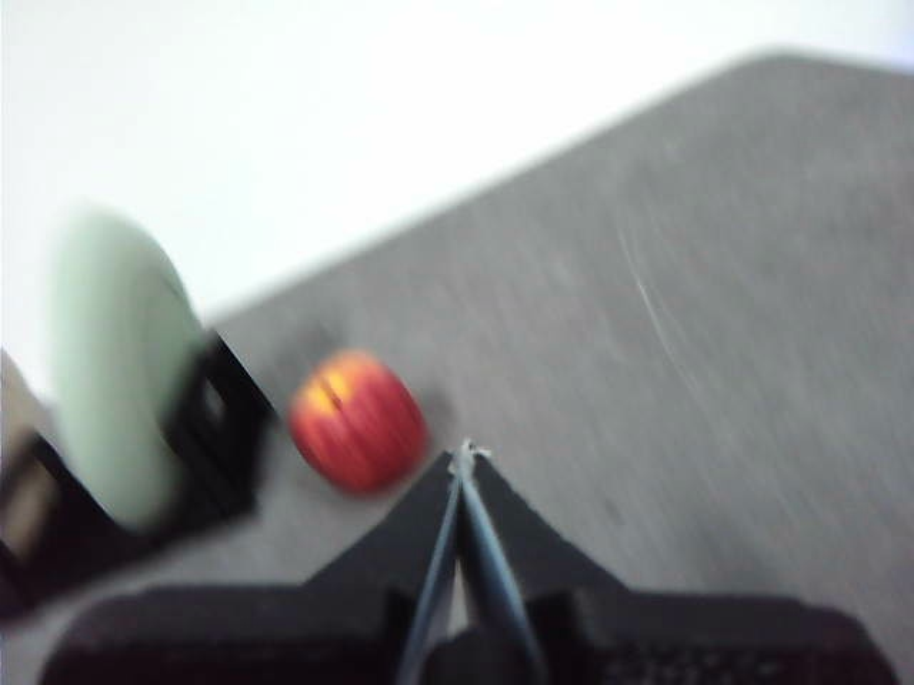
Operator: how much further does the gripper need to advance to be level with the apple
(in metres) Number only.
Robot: 0.196
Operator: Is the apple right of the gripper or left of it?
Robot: left
